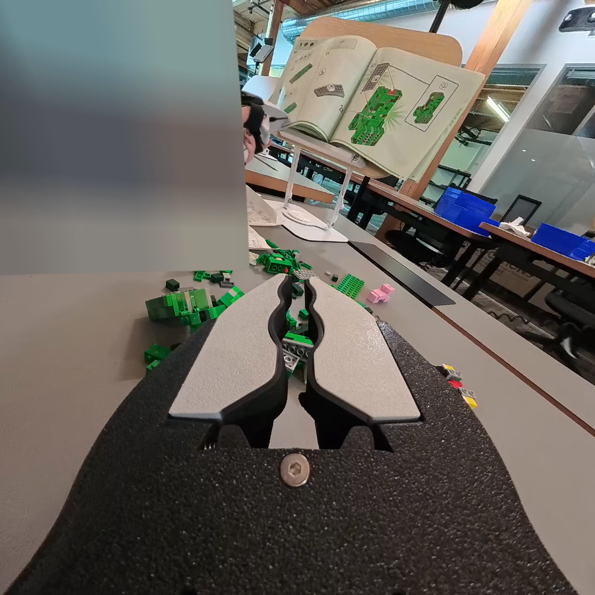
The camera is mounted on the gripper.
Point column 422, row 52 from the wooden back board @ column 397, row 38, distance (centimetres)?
5.5 cm

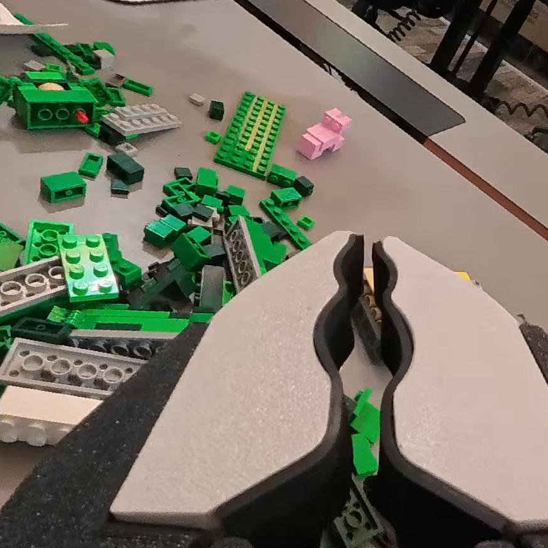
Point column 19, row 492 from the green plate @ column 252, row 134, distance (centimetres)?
30.1 cm

